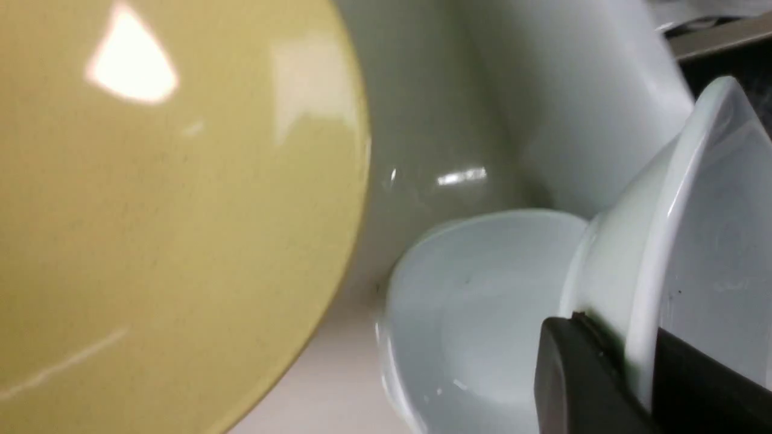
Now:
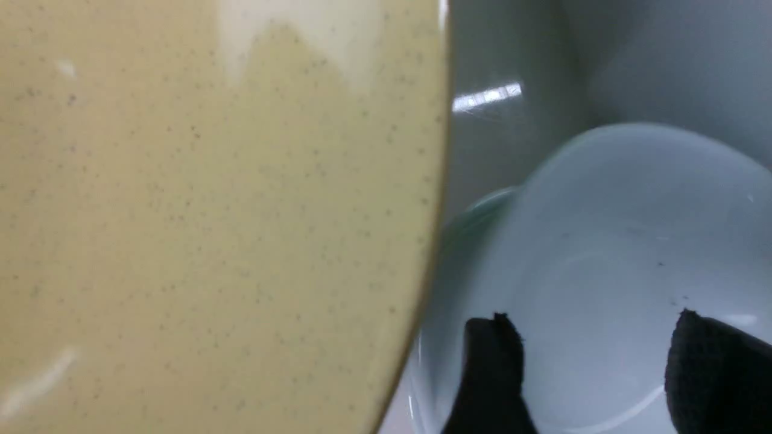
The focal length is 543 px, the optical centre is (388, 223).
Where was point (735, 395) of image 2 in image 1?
on the gripper
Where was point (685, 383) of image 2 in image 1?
on the gripper
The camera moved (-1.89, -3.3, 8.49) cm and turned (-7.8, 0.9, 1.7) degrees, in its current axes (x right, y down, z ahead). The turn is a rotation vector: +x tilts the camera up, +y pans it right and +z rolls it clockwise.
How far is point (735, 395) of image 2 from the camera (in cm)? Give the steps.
Match in image 1: it moves with the camera, so can't triangulate
Depth: about 9.7 cm
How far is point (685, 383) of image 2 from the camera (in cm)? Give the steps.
Match in image 1: it moves with the camera, so can't triangulate
Depth: about 11.4 cm
